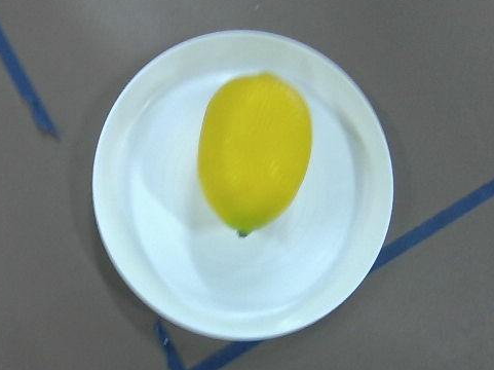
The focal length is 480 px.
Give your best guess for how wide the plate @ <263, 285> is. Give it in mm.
191 mm
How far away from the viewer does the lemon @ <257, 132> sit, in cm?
Approximately 25.9 cm.
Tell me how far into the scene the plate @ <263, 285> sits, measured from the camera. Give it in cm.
About 30.2 cm.
